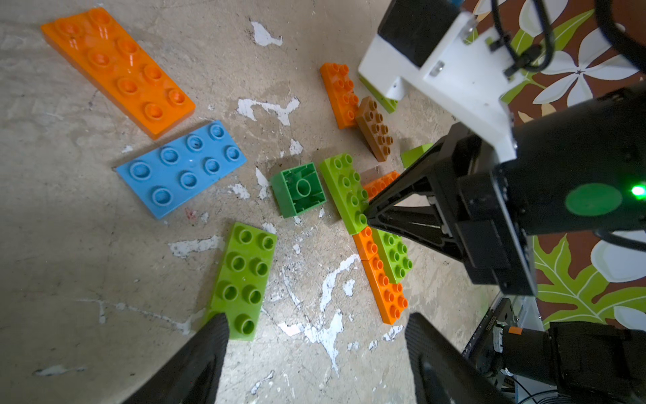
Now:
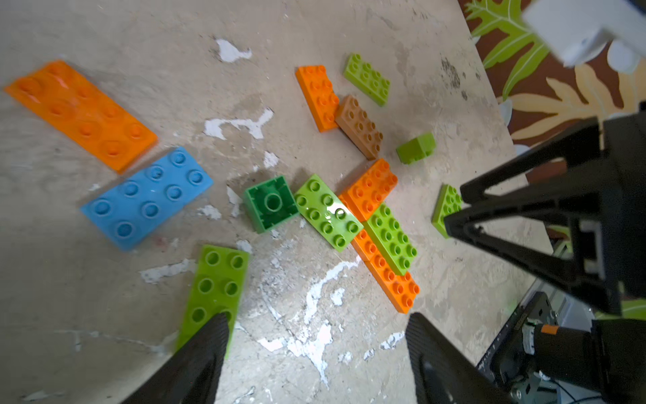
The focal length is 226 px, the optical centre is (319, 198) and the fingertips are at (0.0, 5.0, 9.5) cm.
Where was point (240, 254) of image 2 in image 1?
[270, 235]
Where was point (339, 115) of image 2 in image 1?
[360, 115]
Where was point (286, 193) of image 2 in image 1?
[313, 180]
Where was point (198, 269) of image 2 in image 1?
[228, 247]
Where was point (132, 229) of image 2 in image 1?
[171, 197]
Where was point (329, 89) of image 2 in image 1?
[351, 89]
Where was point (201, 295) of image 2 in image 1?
[233, 272]
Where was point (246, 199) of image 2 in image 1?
[277, 182]
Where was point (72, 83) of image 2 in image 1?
[113, 35]
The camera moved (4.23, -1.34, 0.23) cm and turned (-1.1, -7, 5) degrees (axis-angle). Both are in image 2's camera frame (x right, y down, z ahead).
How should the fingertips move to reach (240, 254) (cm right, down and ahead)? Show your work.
Same point in image 1: (270, 235)
Lens distortion: small
Corrected for the turn = (270, 235) rotated by (1.1, 7, -5) degrees = (301, 233)
Shift in x = 301 - 240 = 61 px
Pixels from centre = 301 - 319 = -18 px
Depth = (focal length * move right - pixels from centre * move ahead) / shift = (226 * 4.23 - (-18) * 0.23) / 61 = (955.98 - (-4.14)) / 61 = 960.12 / 61 = 15.7 cm
Right of the camera ~ -5.5 cm
Down from the camera ~ 3.6 cm
From the fingertips = (right, down, depth) - fingertips = (-5.5, 3.6, 15.7) - (0.0, 5.0, 9.5) = (-5.5, -1.4, 6.2) cm
Between the fingers? no
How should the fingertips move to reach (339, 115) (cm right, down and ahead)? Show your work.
Same point in image 1: (360, 115)
Lens distortion: small
Corrected for the turn = (360, 115) rotated by (1.1, 7, -5) degrees = (382, 103)
Shift in x = 382 - 339 = 43 px
Pixels from centre = 382 - 319 = 63 px
Depth = (focal length * move right - pixels from centre * move ahead) / shift = (226 * 4.23 - 63 * 0.23) / 43 = (955.98 - 14.49) / 43 = 941.49 / 43 = 21.9 cm
Right of the camera ~ 1.9 cm
Down from the camera ~ -7.5 cm
From the fingertips = (right, down, depth) - fingertips = (1.9, -7.5, 21.9) - (0.0, 5.0, 9.5) = (1.9, -12.5, 12.4) cm
Between the fingers? no
